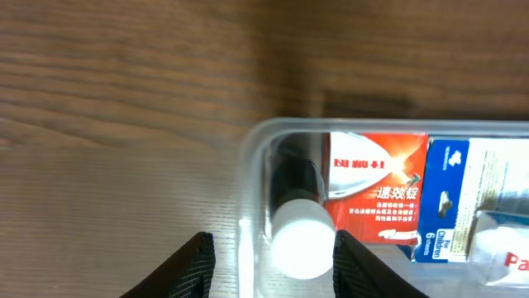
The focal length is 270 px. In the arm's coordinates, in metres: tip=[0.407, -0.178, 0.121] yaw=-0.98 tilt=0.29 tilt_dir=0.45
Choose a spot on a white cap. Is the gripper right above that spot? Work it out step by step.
White cap: pixel (303, 232)
Going straight down, the gripper lands at: (258, 163)
Gap right in the image ≈ 0.018 m
Gap up in the image ≈ -0.006 m
Image right, in the arm's axes = (cos(yaw), sin(yaw)) = (cos(-0.98), sin(-0.98)) = (0.557, -0.830)
Image up, in the arm's axes = (-sin(yaw), cos(yaw)) = (0.830, 0.557)
Move = gap right × image right + gap up × image up = 0.018 × (0.557, -0.830) + (-0.006) × (0.830, 0.557) = (0.005, -0.018) m
Target = tip + move = (0.407, -0.178) + (0.005, -0.018) = (0.412, -0.196) m
Distance to move = √(0.005² + (-0.018)²) = 0.019 m
Lined up (within 0.02 m)? 0.019 < 0.02, so yes
